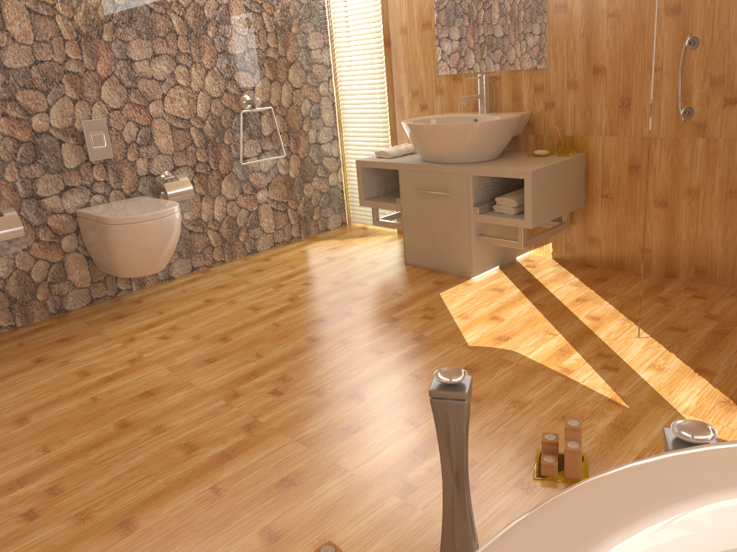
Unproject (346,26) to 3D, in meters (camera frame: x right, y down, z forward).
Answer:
(-0.14, -1.58, 4.04)

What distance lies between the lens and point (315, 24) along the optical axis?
13.3 feet

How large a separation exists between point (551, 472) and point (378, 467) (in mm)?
472

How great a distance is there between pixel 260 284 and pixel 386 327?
98 centimetres

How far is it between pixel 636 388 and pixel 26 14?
3.01 metres

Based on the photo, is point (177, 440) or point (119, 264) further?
point (119, 264)

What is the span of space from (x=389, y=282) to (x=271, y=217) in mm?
1129

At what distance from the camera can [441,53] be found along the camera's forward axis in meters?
3.59

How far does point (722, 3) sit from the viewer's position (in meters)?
2.03

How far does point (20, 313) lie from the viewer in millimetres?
3105

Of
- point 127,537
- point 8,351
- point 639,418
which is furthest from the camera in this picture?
point 8,351

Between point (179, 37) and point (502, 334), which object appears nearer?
point (502, 334)

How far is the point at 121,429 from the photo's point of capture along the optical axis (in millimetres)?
2124

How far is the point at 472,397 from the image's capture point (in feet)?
6.99

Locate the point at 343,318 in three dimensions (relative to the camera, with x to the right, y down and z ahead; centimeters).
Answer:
(-11, 19, 289)

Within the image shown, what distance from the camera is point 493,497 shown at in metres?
1.64

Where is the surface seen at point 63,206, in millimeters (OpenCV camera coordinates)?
(-1510, -344, 3162)

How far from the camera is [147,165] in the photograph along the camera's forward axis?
3428mm

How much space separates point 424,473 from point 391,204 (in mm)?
1989

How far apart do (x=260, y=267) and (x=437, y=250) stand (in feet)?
3.52

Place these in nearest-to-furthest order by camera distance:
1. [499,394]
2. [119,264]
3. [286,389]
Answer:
1. [499,394]
2. [286,389]
3. [119,264]

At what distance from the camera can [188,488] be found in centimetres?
179

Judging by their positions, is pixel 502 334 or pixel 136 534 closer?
pixel 136 534
